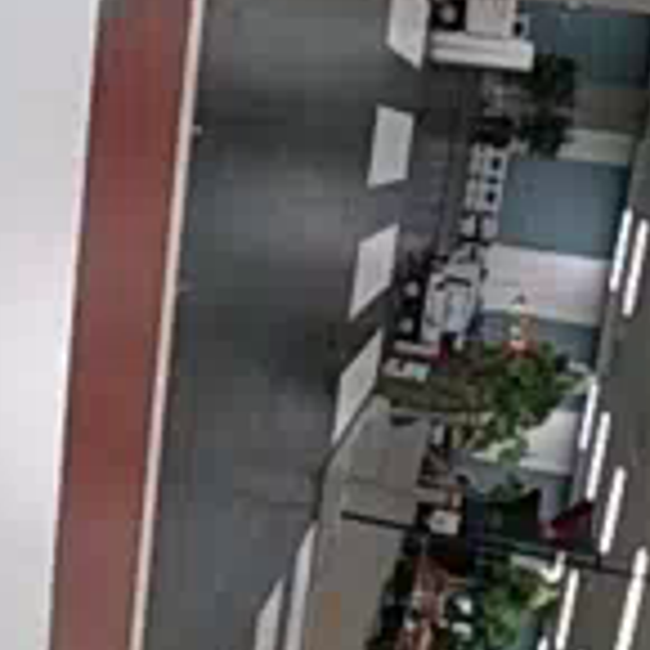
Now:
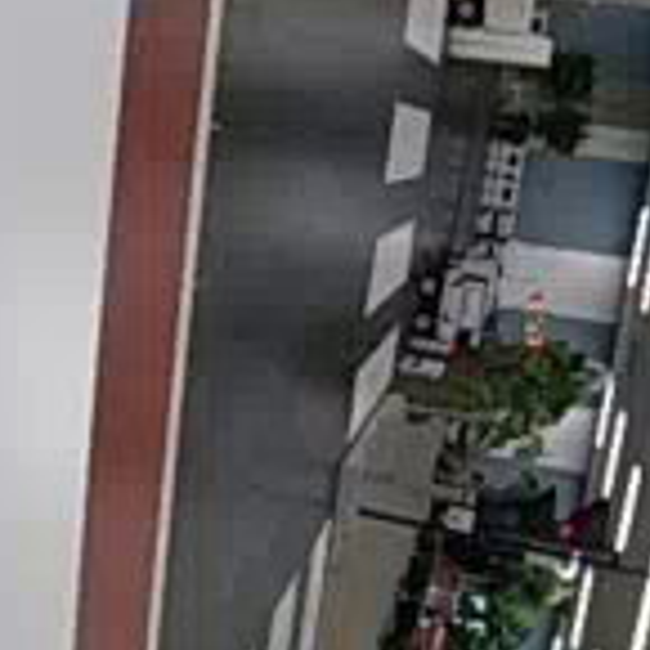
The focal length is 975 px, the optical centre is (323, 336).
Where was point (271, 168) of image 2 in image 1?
[252, 170]
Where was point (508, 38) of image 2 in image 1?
[490, 41]
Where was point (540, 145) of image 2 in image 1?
[522, 148]
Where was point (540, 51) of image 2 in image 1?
[521, 55]
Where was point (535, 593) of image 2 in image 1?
[520, 595]
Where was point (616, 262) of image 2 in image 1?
[598, 264]
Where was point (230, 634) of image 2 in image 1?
[216, 635]
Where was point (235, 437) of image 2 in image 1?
[218, 440]
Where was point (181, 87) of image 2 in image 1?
[162, 90]
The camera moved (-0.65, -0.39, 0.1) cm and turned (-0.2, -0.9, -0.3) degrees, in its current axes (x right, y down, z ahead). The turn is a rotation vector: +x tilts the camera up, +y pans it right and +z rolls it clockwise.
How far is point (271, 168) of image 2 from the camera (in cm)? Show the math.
Same point in image 1: (252, 170)
Lens distortion: small
With the camera's turn undone = (252, 170) rotated by (0.2, 0.9, 0.3) degrees = (268, 166)
Disparity in x = 268 - 271 = -3 px, too small to triangulate
Estimated depth: about 381.5 cm
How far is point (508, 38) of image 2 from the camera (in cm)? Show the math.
Same point in image 1: (490, 41)
Lens distortion: small
With the camera's turn undone = (490, 41) rotated by (0.2, 0.9, 0.3) degrees = (508, 37)
Disparity in y = 37 - 38 = -1 px, too small to triangulate
Estimated depth: about 851.7 cm
